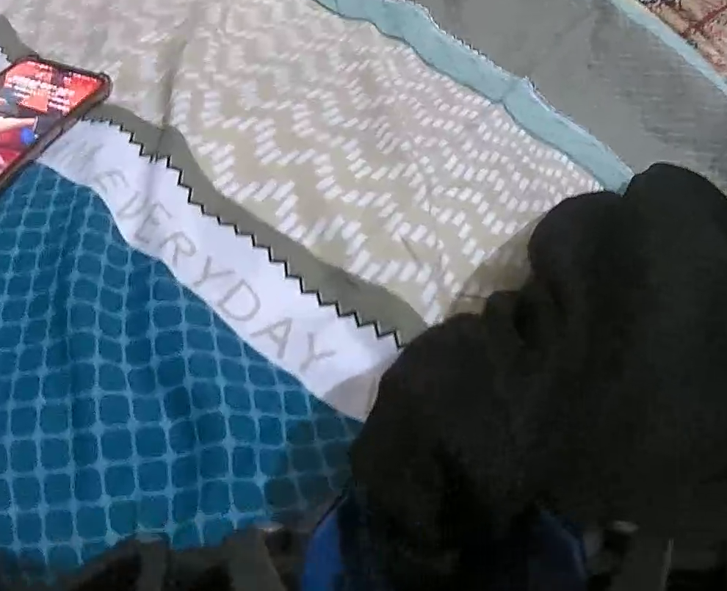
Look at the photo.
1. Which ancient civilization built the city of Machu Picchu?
The Inca civilization built Machu Picchu.
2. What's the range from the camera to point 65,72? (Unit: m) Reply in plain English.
Point 65,72 is at a depth of 0.271 m.
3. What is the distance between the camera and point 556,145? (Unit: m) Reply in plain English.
Seen from the camera, point 556,145 lies at a depth of 0.445 m.
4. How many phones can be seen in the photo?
There is one phone.
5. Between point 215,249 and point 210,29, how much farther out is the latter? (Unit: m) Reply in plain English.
The distance from the camera to point 210,29 exceeds that to point 215,249 by 0.125 m.
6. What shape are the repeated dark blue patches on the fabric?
They are squares with rounded corners.
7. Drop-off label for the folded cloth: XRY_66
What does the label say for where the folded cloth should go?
The label says XRY_66.
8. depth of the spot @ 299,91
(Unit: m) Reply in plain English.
The spot @ 299,91 is at a depth of 0.341 m.
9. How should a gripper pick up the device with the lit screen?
Gently, by its edges
